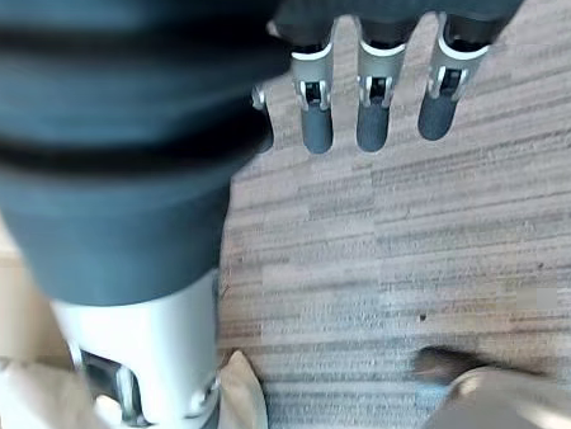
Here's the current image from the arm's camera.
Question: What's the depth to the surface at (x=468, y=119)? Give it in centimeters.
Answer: 66.5 cm

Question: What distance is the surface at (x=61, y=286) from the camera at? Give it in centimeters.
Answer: 5.2 cm

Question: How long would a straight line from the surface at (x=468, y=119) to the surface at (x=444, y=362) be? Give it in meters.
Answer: 0.392 m

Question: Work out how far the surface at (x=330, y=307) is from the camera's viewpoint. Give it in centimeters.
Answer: 69.7 cm

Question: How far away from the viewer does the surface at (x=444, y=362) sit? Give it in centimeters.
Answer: 60.0 cm

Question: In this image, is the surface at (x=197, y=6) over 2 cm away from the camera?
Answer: yep

